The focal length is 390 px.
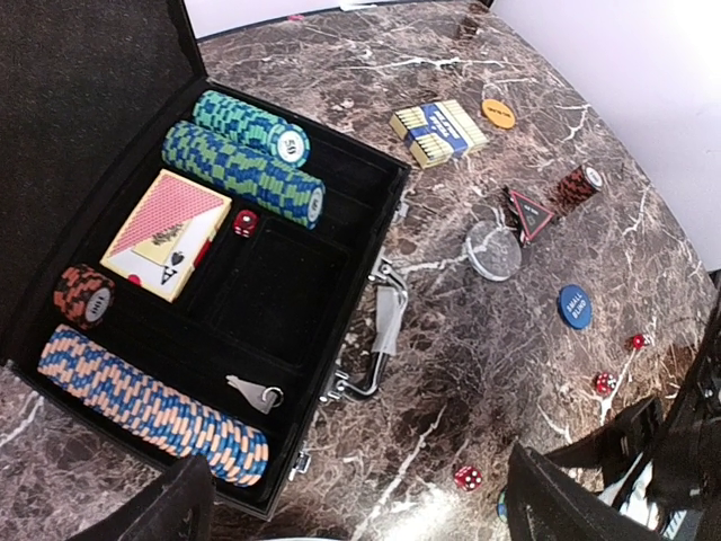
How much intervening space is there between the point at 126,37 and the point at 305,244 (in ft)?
0.712

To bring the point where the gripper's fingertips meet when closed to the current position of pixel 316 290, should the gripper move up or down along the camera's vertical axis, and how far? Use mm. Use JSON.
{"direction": "up", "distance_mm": 40}

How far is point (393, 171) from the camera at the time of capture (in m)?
0.327

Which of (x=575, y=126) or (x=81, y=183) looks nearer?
(x=81, y=183)

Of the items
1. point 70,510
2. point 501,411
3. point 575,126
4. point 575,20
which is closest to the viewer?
point 70,510

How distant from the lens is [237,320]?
0.876 feet

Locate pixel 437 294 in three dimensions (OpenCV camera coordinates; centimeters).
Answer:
(7.4, 1.9, 32.6)

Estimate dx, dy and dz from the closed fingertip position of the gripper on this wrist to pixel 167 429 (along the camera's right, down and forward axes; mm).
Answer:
(-112, 40, 107)

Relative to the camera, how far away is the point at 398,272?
1.059 feet

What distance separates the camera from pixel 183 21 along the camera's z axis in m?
0.255

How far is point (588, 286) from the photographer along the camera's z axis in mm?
378

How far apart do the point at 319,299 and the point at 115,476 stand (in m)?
0.203

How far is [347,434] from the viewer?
0.867 ft

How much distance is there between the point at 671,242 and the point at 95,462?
2.507ft

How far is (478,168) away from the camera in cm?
39.8

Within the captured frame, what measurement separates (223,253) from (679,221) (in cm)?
74.5

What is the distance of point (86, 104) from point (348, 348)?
26.6 cm

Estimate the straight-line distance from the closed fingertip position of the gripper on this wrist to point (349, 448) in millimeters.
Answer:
184

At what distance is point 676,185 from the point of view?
51.0 centimetres

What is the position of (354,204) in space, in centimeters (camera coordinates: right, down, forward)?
(0.3, -5.5, 31.2)

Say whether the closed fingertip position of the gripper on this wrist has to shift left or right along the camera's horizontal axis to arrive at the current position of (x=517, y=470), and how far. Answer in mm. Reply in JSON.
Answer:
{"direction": "right", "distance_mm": 41}

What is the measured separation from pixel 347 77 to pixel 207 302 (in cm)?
29.9

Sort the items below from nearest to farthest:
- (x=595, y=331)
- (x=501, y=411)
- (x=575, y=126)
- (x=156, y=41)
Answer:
(x=156, y=41), (x=501, y=411), (x=595, y=331), (x=575, y=126)

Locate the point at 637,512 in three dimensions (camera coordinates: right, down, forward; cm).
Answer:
(17.7, 14.8, 16.1)

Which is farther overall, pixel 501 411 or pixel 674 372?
pixel 674 372

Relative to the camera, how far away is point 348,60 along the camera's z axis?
16.42 inches

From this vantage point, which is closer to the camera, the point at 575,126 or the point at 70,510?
the point at 70,510
